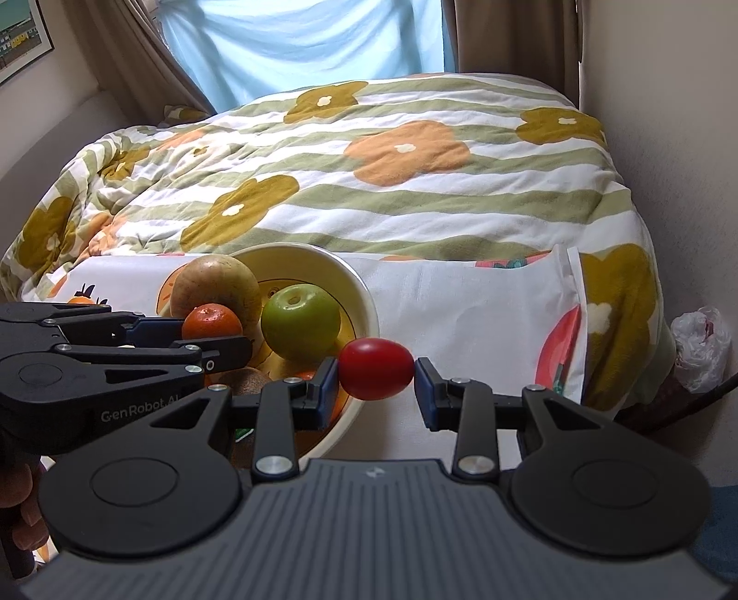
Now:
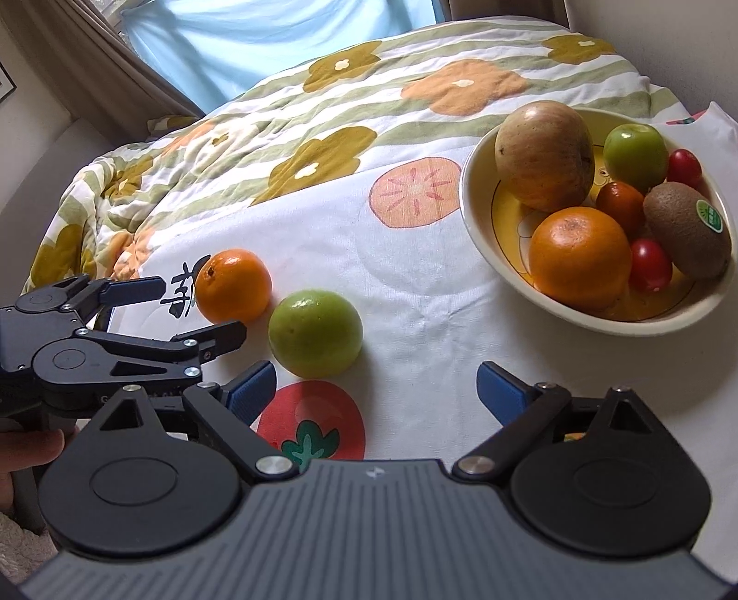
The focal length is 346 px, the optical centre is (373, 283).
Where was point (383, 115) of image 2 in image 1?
[315, 169]
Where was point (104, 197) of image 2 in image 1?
[100, 175]
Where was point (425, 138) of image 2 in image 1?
[331, 204]
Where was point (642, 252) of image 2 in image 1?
hidden
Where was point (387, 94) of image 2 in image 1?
[334, 146]
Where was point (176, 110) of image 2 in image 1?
[191, 103]
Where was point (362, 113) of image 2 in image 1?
[301, 163]
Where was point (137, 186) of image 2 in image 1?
[129, 173]
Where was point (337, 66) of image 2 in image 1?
[320, 101]
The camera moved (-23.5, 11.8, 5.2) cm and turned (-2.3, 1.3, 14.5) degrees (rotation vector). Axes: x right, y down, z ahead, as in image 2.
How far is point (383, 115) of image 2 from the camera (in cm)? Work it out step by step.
Match in image 1: (315, 169)
Lens distortion: too large to triangulate
Depth by eye ≈ 69.0 cm
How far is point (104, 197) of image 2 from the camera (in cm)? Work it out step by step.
Match in image 1: (100, 175)
Lens distortion: too large to triangulate
Depth by eye ≈ 88.2 cm
